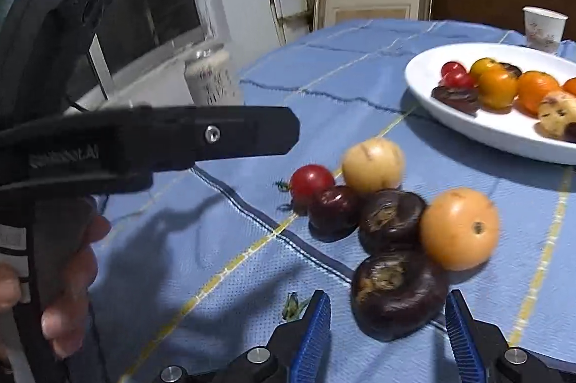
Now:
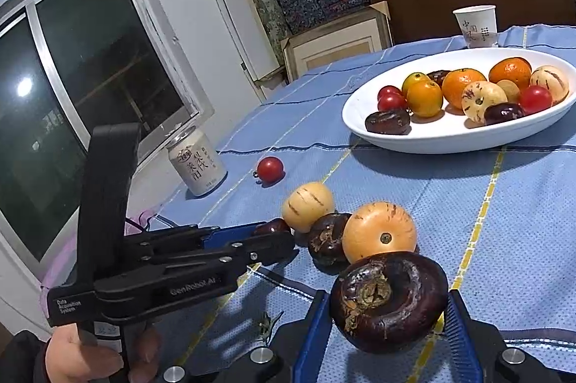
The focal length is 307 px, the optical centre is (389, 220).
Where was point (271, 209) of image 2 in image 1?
[300, 160]
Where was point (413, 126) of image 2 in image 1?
[479, 113]
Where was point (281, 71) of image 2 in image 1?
[307, 15]
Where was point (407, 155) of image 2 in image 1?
[471, 142]
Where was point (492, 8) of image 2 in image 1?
[563, 19]
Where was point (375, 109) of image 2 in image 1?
[439, 83]
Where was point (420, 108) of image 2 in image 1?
[490, 97]
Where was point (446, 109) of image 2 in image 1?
[513, 106]
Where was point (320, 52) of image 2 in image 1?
[354, 6]
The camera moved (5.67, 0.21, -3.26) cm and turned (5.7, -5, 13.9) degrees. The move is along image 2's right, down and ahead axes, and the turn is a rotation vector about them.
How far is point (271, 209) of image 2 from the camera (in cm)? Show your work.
Same point in image 1: (300, 160)
Lens distortion: too large to triangulate
Estimated depth ≈ 28.5 cm
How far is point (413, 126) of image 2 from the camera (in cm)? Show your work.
Same point in image 1: (479, 113)
Lens distortion: too large to triangulate
Estimated depth ≈ 29.6 cm
